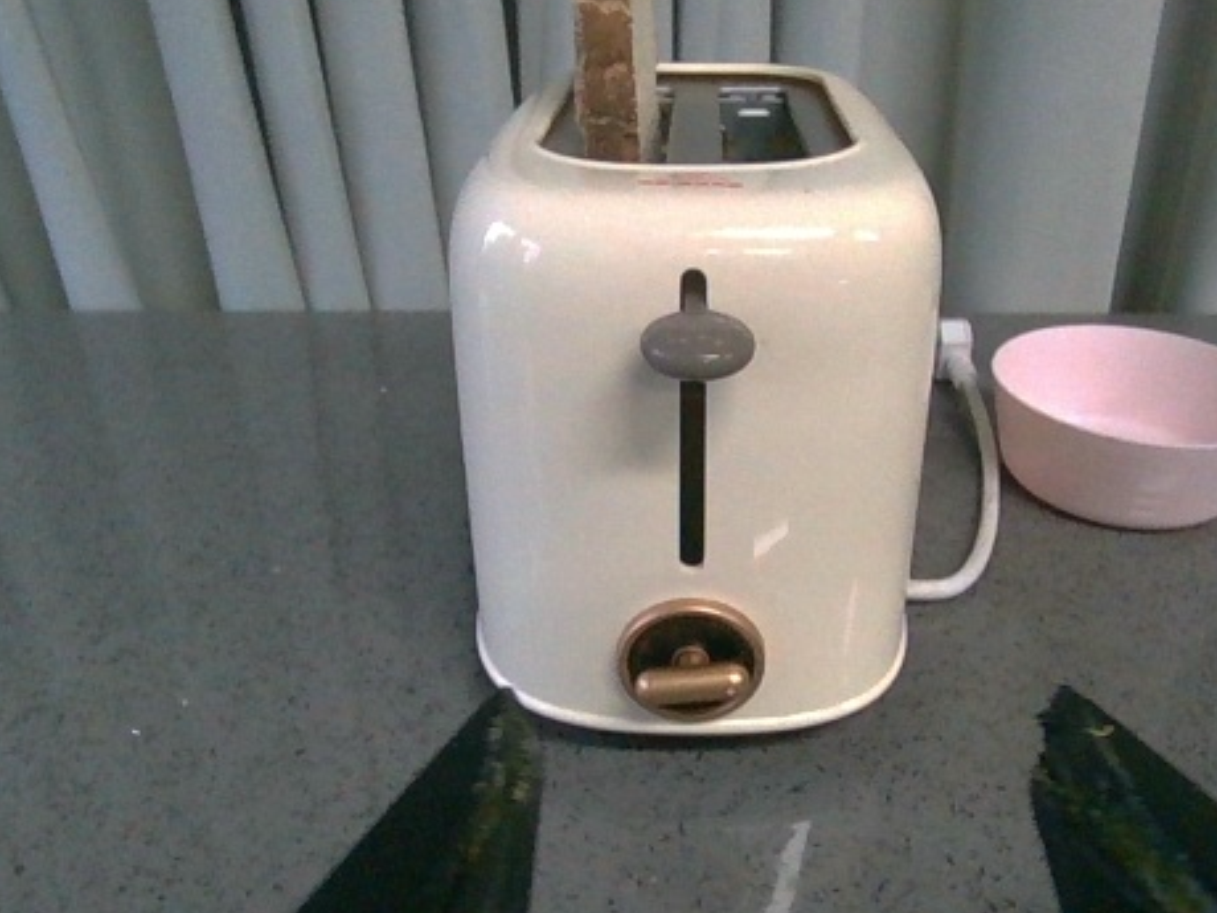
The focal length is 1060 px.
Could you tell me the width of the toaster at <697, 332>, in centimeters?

11.6cm

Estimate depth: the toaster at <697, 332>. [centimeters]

21.7cm

